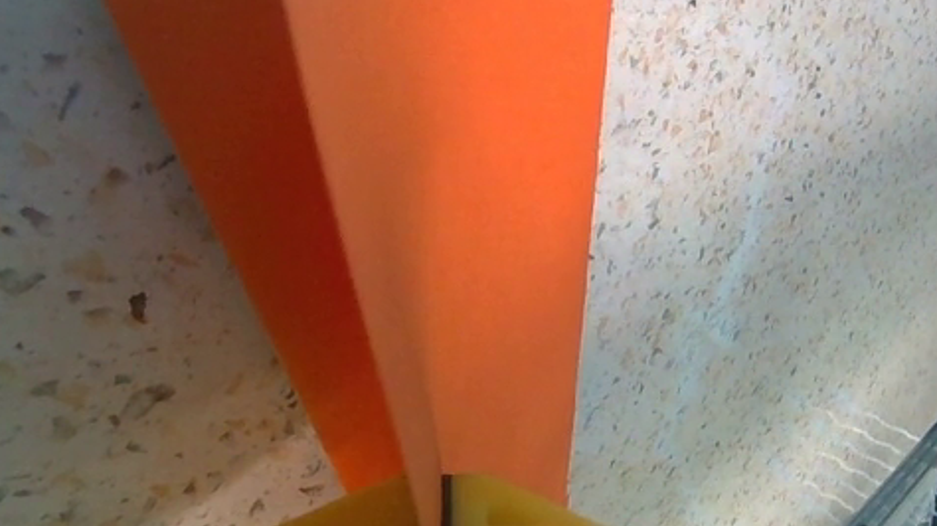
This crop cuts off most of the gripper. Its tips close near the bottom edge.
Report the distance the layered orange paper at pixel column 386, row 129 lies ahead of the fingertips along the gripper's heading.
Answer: 14mm
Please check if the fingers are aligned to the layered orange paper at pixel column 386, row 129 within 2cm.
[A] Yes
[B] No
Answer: [B]
